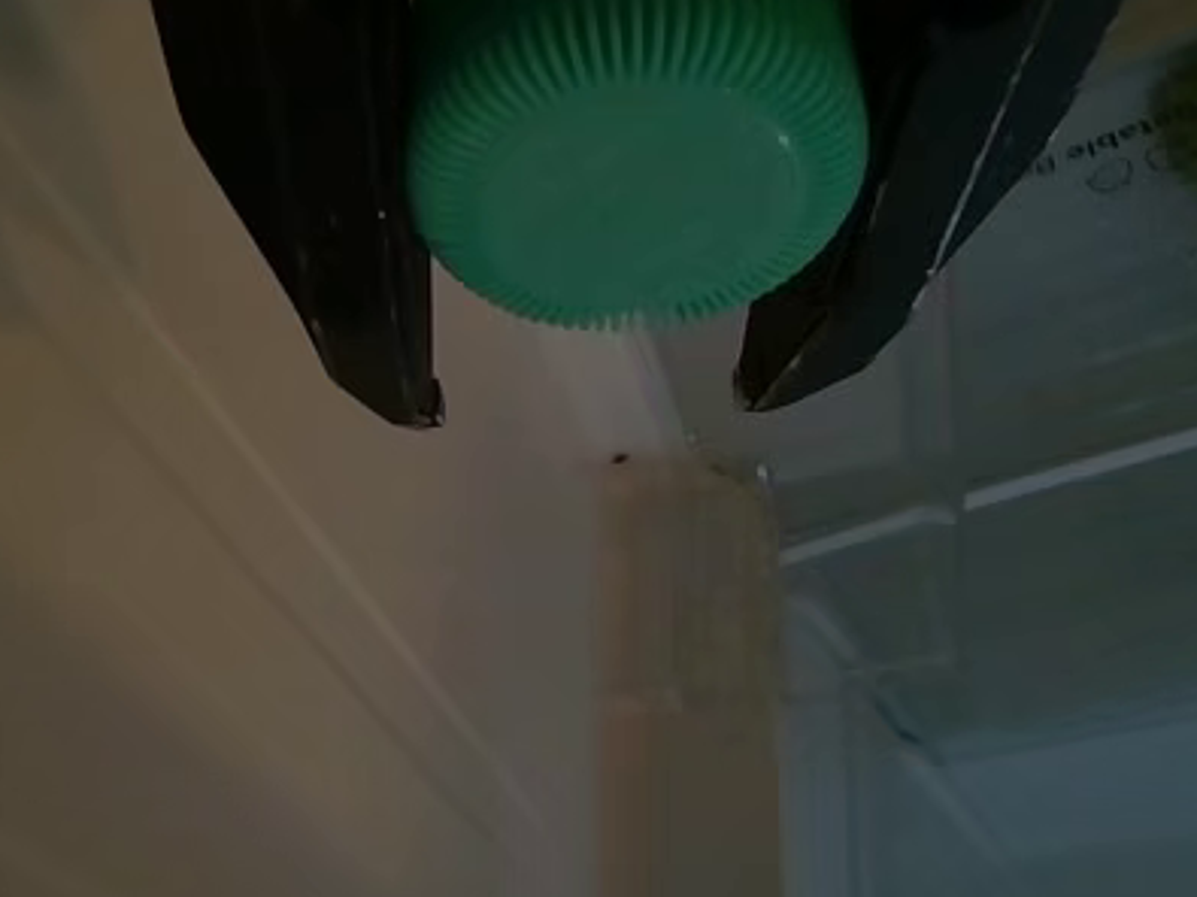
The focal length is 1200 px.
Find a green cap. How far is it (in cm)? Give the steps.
Position in the image: (637, 86)
Edges: (413, 78), (856, 78)
Size in the image = 856 − 413 = 443 px
True size ≈ 2.6 cm
Distance from the camera = focal length × true size ÷ size in the image = 1200 × 2.6 ÷ 443 = 7.0 cm
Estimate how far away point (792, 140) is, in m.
0.069
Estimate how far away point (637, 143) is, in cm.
7.0
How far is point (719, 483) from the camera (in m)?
0.454
